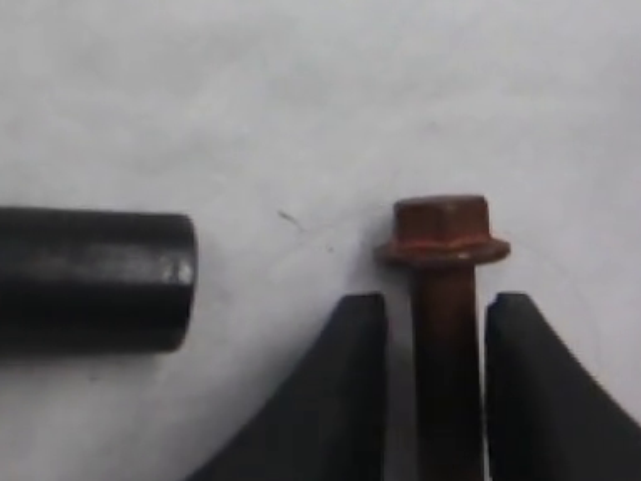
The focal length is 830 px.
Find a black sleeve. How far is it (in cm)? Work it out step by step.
Position in the image: (44, 279)
Edges: (40, 356), (46, 209)
Span in the image = sqrt((46 - 40)^2 + (356 - 209)^2) = 147 px
True span ≈ 1.7 cm
Depth = focal length * true span / span in the image = 830 * 1.7 / 147 = 9.6 cm
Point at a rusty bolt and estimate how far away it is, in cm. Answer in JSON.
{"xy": [443, 232], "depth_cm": 11.6}
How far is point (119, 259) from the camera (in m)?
0.099
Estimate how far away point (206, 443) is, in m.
0.112
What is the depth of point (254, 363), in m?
0.116
